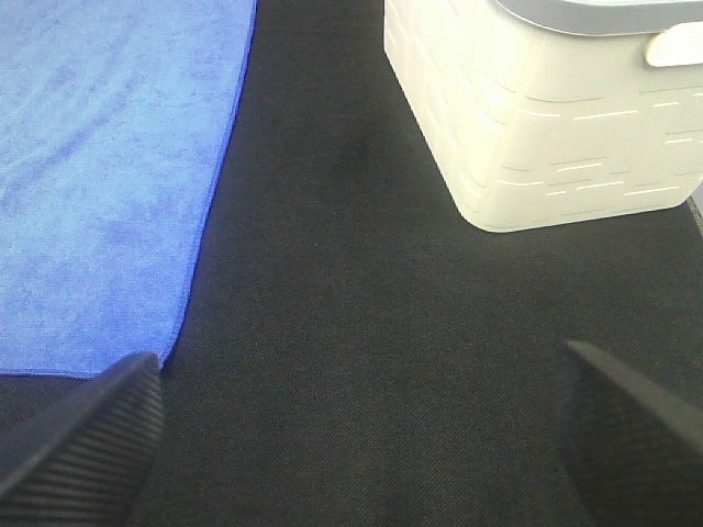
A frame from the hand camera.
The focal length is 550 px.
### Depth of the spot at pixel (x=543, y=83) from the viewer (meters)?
0.320 m

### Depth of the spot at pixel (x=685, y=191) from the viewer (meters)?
0.436 m

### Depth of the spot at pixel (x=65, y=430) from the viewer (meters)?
0.085 m

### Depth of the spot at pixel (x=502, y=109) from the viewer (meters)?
0.346 m

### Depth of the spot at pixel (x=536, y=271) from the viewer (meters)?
0.415 m

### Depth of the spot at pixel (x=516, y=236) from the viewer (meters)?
0.435 m

